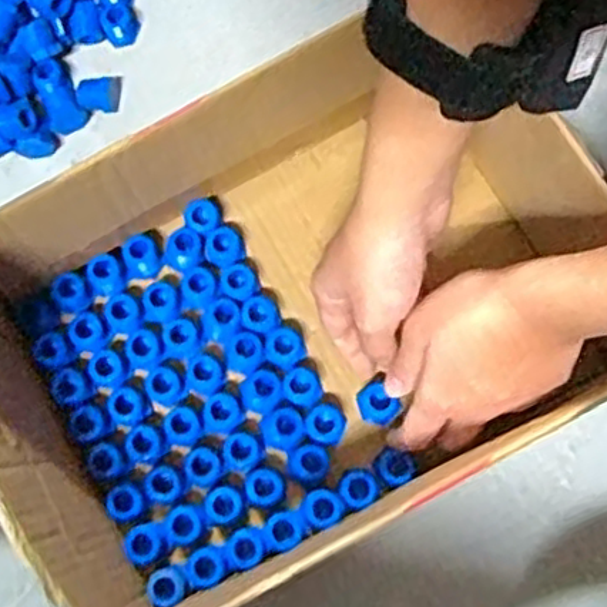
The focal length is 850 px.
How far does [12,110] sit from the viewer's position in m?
0.50

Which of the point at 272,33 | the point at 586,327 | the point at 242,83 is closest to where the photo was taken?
the point at 586,327

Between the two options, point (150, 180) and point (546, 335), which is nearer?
point (546, 335)

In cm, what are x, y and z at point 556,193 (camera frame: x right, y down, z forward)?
(12.5, -5.5, 43.0)

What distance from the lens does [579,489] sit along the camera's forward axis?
49.2 centimetres

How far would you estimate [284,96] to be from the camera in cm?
44.2

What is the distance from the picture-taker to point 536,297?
347 millimetres

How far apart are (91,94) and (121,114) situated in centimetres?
2.3

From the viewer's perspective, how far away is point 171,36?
55.1cm

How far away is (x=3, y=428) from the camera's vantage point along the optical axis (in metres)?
0.40

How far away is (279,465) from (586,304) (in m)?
0.22

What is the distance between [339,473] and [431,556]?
2.75 inches

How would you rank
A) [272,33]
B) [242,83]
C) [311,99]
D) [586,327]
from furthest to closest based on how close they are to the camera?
[272,33]
[311,99]
[242,83]
[586,327]

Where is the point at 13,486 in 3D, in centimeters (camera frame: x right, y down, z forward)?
(-13.2, 8.3, 38.1)

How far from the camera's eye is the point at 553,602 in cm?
47.5

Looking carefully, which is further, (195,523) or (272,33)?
(272,33)

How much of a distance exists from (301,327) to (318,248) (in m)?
0.05

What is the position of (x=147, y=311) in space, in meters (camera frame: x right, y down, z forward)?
(-0.091, 0.005, 0.488)

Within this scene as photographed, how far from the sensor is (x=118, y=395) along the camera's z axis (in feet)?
1.57

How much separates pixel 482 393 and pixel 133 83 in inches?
11.98

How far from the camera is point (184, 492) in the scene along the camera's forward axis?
1.538 feet

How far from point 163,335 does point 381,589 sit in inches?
7.47

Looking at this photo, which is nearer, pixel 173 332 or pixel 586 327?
pixel 586 327
